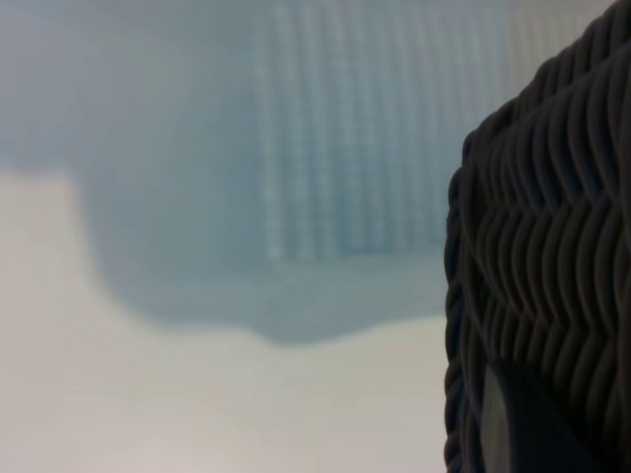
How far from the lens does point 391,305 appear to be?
274 millimetres

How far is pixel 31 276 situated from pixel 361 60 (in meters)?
0.187

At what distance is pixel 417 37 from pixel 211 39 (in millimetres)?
119

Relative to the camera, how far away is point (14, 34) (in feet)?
0.663

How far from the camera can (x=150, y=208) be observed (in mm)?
222

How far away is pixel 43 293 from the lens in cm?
20.3

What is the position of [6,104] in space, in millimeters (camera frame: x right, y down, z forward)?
(-123, -46, 200)

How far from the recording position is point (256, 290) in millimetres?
241

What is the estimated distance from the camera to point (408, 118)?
28.2 cm

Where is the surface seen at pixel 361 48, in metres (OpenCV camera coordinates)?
(0.021, -0.093, 0.273)

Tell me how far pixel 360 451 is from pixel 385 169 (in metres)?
0.147

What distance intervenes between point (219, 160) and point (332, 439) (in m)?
0.149

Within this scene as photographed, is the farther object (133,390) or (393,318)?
(393,318)

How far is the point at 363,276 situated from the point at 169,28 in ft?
0.495

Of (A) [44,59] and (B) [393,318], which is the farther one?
(B) [393,318]

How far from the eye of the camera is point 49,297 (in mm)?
204

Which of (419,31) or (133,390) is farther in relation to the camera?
(419,31)

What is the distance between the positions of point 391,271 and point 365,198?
4.2cm

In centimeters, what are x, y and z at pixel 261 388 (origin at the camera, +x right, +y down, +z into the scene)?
(-2.8, 7.8, 24.1)

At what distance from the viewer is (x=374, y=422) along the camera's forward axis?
267 mm

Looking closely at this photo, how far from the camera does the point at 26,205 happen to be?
0.661 feet
